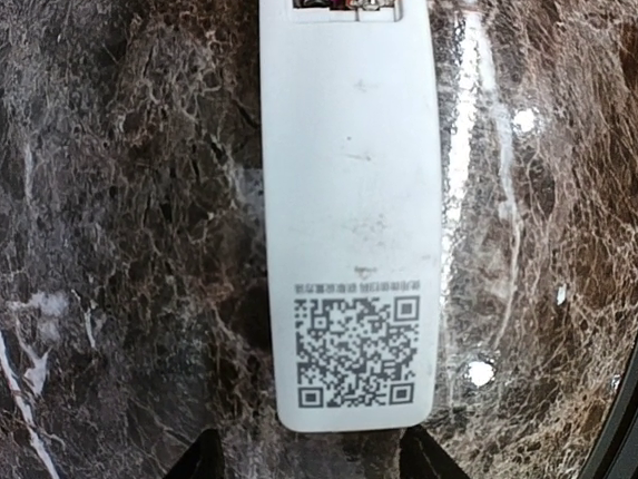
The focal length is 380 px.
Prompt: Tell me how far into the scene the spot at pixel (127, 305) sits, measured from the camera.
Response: 9.6 centimeters.

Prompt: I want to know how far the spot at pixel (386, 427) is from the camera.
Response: 7.8 centimeters.

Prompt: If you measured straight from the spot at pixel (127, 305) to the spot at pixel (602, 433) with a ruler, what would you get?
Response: 17.0 centimeters.

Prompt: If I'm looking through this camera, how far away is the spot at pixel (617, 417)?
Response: 10.2 centimeters.

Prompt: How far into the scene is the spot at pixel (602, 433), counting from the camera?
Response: 10.3 centimeters.

